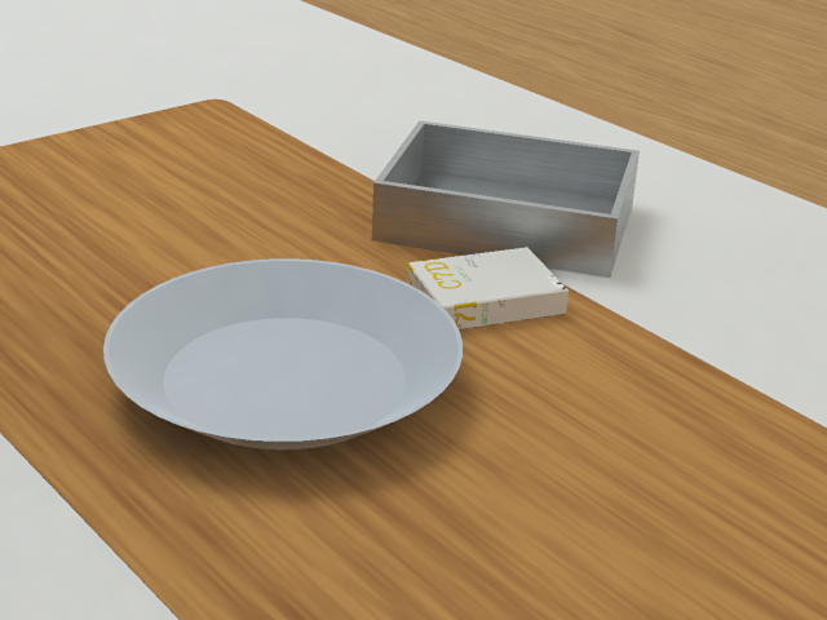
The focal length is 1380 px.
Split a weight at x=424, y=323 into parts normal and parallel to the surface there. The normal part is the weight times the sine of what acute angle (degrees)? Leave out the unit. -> 49
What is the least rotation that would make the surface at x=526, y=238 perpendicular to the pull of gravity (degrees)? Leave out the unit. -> 90
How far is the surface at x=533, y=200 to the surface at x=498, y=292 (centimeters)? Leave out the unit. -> 13.2
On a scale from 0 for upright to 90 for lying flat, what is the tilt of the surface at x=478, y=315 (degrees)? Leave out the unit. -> 0
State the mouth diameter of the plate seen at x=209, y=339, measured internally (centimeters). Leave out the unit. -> 14.9
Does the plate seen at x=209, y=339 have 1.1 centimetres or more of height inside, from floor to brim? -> yes
